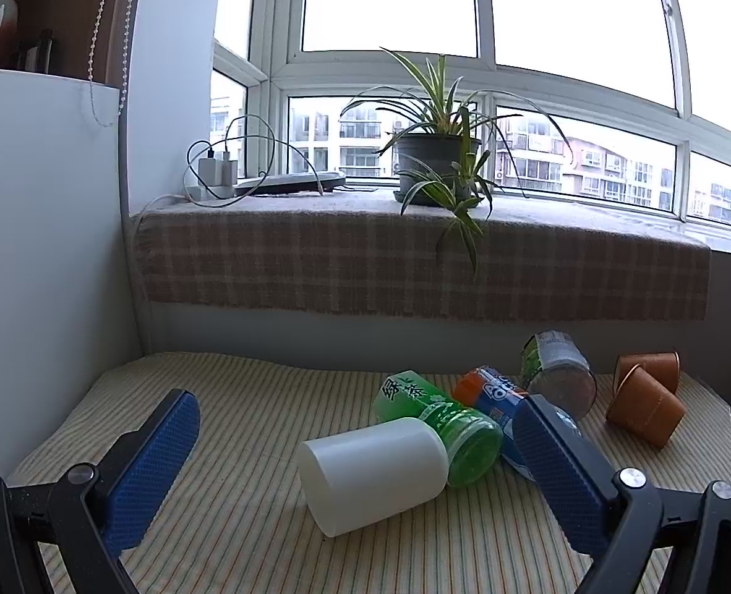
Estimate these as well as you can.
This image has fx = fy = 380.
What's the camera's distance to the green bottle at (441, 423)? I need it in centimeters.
28.8
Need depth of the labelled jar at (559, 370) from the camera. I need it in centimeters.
34.0
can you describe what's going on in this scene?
several containers are lying on a striped cloth in front of a gripper with two blue-padded fingers. behind them is a window ledge covered with a checked cloth, holding a potted plant and some white cables. buildings are visible through the windows.
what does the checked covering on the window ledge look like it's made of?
woven fabric
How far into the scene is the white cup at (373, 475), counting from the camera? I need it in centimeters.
22.9
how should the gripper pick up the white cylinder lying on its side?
grip it gently across its rounded sides so it doesn't get squashed or roll away.
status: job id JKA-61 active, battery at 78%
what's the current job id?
it's JKA-61
